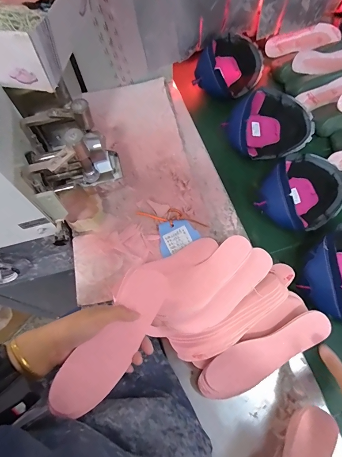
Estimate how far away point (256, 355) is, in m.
0.481
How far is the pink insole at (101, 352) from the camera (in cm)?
41.4
